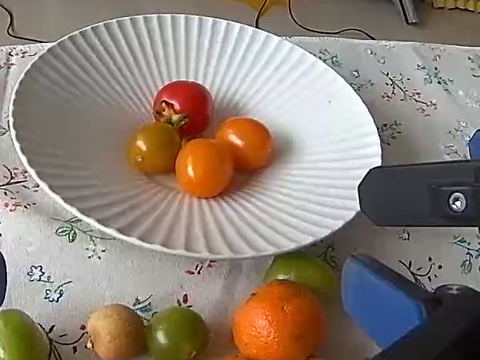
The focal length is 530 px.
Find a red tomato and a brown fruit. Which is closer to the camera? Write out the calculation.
Red tomato: pixel (187, 106), depth ≈ 30.9 cm
Brown fruit: pixel (117, 331), depth ≈ 20.8 cm
Compare the depths: 20.8 < 30.9
Closer: brown fruit
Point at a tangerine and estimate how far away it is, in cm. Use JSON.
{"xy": [278, 324], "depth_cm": 20.3}
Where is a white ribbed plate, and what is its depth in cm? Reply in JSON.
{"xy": [76, 72], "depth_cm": 32.3}
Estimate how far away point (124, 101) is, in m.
0.329
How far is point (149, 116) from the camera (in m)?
0.333
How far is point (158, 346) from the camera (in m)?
0.210
